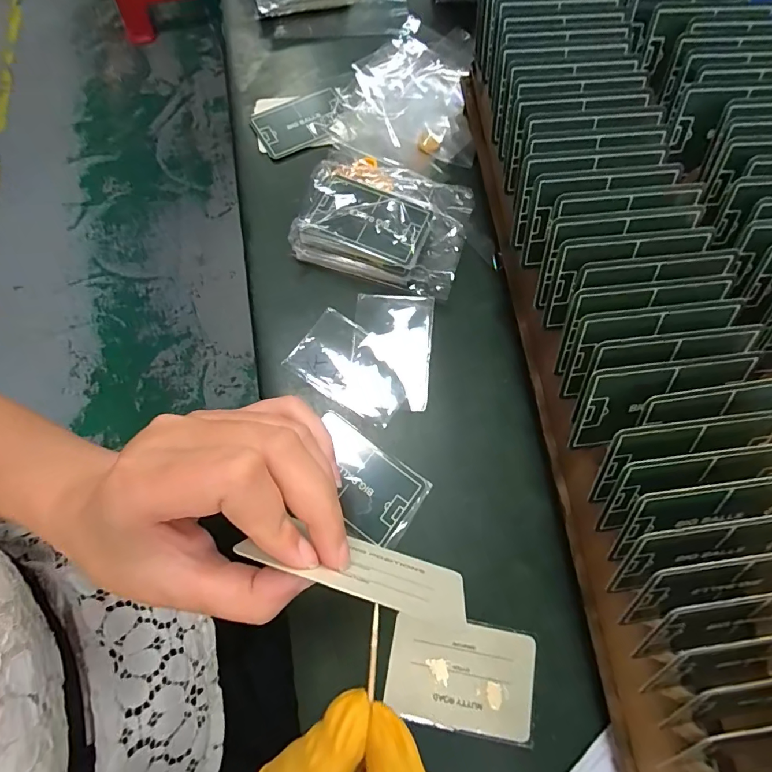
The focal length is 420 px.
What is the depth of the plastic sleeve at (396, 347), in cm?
31.3
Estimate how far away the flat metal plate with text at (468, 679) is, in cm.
24.9
